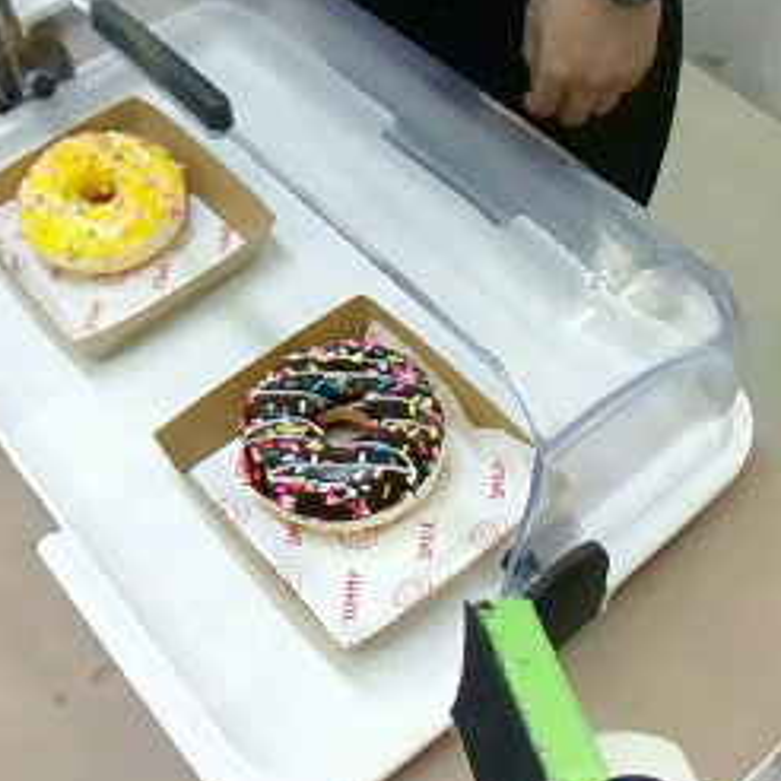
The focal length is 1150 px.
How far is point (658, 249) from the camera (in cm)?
41.3
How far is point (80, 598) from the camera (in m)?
0.48
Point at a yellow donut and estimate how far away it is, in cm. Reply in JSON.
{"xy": [103, 198], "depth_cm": 64.2}
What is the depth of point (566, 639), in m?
0.47
